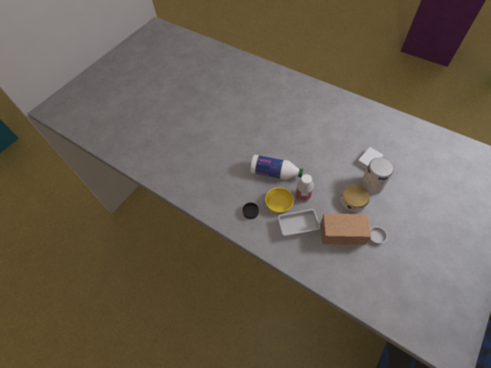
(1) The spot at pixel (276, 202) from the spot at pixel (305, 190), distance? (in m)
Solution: 0.11 metres
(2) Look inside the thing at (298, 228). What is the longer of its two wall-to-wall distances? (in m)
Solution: 0.11 metres
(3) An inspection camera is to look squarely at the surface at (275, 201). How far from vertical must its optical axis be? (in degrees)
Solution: 0 deg
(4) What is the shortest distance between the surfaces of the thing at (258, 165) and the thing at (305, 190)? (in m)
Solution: 0.03 metres
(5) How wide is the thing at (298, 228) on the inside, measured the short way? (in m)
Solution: 0.06 metres
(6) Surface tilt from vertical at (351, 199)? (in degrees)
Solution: 89 deg
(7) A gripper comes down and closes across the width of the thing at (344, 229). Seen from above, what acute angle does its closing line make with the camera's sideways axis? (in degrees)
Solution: 83 deg
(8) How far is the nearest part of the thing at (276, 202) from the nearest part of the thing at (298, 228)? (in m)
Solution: 0.01 metres
